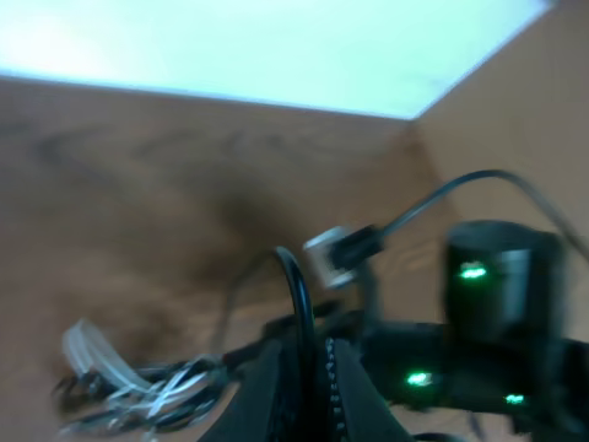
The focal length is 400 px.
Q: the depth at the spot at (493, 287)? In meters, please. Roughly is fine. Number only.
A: 0.22
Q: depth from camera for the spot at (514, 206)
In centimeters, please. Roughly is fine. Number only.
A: 82
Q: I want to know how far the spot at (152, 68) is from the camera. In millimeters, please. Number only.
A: 544
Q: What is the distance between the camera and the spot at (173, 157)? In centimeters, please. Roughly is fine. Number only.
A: 55
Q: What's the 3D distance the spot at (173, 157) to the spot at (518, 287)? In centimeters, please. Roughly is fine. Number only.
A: 46
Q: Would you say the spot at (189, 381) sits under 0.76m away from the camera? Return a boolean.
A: true
